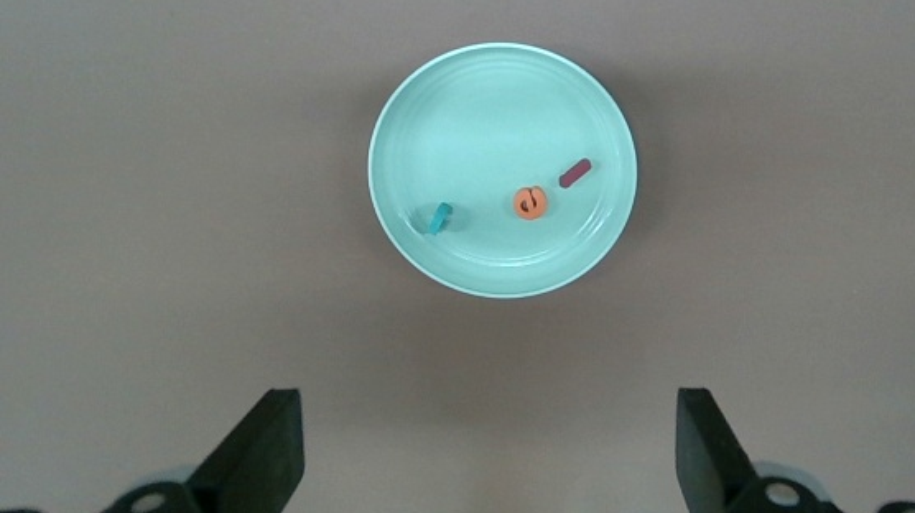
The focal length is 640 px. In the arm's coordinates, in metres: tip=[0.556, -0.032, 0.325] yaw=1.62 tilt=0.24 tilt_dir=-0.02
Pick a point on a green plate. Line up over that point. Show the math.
Green plate: pixel (491, 120)
Spot straight below the gripper: (524, 104)
Offset right in the image ≈ -0.025 m
Offset up in the image ≈ -0.013 m
Image right, in the arm's axes = (cos(yaw), sin(yaw)) = (cos(1.62), sin(1.62)) = (-0.049, 0.999)
Image up, in the arm's axes = (-sin(yaw), cos(yaw)) = (-0.999, -0.049)
Move = offset right · image right + offset up · image up = -0.025 · (-0.049, 0.999) + (-0.013) · (-0.999, -0.049) = (0.014, -0.024) m
Target = tip + move = (0.556, -0.032) + (0.014, -0.024) = (0.570, -0.056) m
Distance to move = √(0.014² + (-0.024)²) = 0.028 m
Already lined up (within 0.02 m)? 0.028 ≥ 0.02, so no
